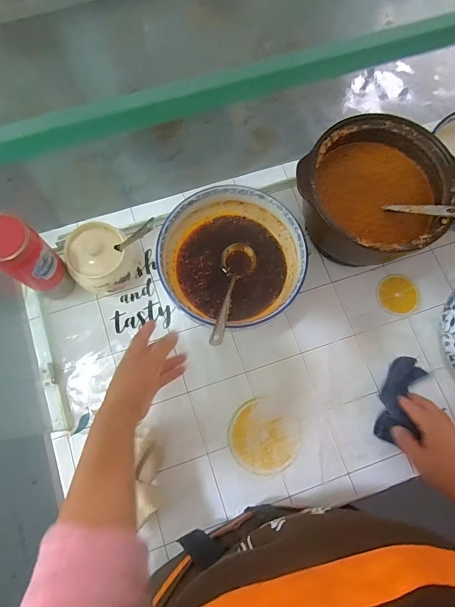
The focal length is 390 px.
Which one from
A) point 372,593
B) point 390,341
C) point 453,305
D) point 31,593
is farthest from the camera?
point 390,341

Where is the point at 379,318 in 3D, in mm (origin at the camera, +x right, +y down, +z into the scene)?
(261, 26, 661)

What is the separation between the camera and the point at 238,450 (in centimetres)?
60.3

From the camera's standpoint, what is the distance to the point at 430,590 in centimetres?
24.0

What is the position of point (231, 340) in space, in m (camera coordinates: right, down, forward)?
(0.007, 0.062, 0.645)

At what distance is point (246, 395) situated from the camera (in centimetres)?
63.1

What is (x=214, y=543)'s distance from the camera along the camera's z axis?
1.421ft

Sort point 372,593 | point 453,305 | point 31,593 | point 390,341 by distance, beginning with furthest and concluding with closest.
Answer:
1. point 390,341
2. point 453,305
3. point 31,593
4. point 372,593

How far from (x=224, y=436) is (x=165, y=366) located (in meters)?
0.186

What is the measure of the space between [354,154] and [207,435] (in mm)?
518

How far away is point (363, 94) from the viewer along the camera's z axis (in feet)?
5.889

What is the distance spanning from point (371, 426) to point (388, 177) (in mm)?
406

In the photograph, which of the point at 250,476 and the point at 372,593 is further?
the point at 250,476

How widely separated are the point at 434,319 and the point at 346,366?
6.87 inches

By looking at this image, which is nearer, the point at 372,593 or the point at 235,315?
the point at 372,593

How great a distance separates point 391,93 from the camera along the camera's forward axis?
72.84 inches

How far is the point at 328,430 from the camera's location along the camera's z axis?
61.9cm

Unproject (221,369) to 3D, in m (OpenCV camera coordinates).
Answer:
(-0.010, 0.109, 0.639)

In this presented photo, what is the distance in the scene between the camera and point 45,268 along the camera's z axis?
1.804 feet

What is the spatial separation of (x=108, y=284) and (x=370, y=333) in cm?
44.2

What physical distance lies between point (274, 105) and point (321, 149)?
45.37 inches

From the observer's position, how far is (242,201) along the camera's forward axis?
0.635m

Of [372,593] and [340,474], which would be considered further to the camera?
[340,474]
